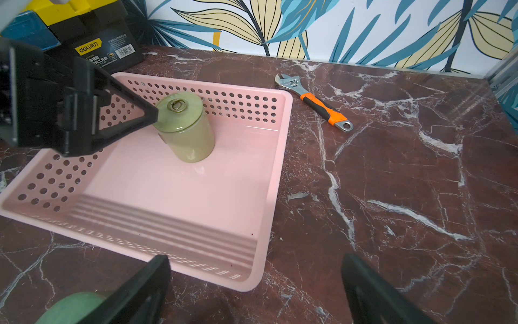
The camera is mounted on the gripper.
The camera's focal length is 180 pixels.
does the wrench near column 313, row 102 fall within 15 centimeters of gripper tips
No
